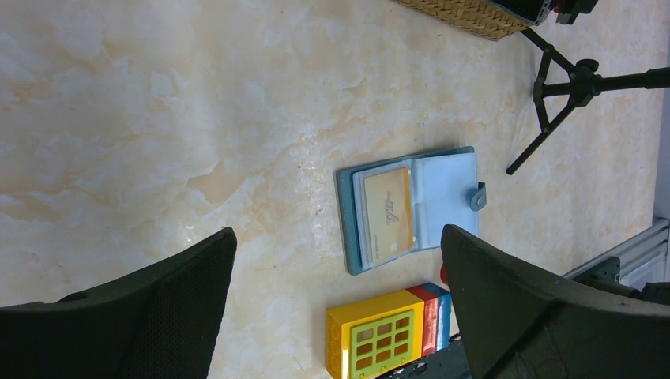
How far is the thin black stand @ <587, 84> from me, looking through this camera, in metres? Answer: 0.367
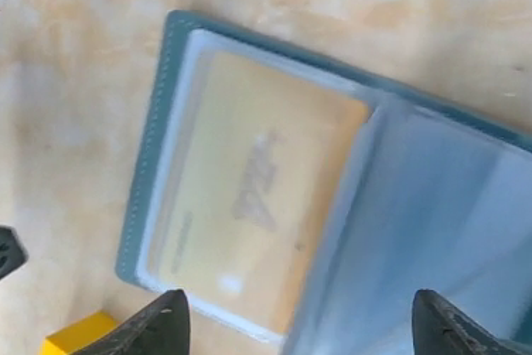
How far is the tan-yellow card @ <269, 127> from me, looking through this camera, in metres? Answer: 0.197
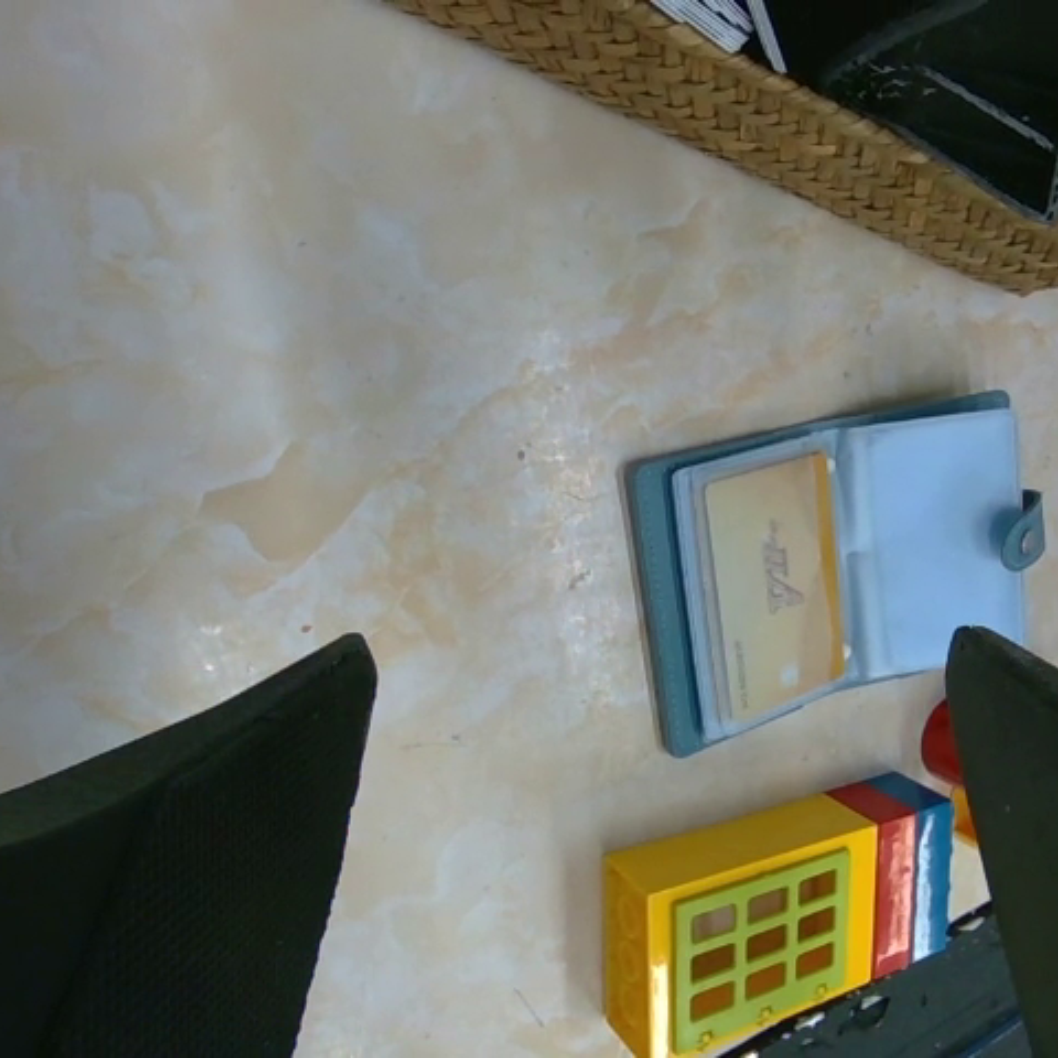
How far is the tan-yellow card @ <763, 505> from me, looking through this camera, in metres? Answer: 0.324
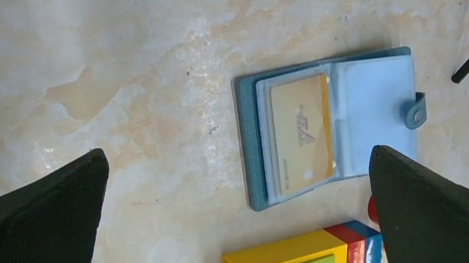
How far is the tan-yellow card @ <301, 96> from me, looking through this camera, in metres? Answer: 0.330
